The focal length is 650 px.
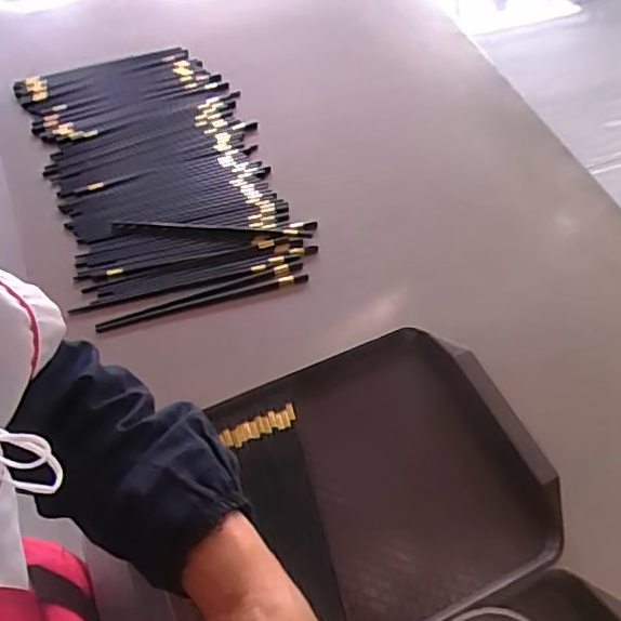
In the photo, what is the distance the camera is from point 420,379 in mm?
743

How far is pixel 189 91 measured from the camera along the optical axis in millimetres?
1014

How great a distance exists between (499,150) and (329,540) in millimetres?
653

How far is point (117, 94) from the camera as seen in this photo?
1.019 m

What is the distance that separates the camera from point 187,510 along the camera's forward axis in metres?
0.374

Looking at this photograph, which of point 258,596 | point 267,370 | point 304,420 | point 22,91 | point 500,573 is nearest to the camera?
point 258,596

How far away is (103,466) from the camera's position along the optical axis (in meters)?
0.390

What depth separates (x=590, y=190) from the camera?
3.019ft

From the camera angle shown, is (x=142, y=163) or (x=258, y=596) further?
(x=142, y=163)

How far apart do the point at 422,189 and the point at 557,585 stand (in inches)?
23.61

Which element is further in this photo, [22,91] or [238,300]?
[22,91]

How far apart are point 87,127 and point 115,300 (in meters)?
0.323

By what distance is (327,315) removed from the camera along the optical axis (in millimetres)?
808

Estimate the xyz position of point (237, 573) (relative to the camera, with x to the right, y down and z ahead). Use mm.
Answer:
(-39, 142, 349)

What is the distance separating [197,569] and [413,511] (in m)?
0.352

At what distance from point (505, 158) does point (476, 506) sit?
566 mm

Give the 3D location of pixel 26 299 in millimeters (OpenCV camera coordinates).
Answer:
(-175, -7, 400)

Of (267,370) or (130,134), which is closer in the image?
(267,370)

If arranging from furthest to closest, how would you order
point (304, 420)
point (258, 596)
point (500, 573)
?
1. point (304, 420)
2. point (500, 573)
3. point (258, 596)

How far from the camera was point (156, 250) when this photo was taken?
0.835 meters

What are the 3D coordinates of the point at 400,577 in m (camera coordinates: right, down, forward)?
(0.088, 0.259, 0.628)

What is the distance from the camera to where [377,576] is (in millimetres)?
628

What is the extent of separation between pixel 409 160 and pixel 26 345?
0.753 metres
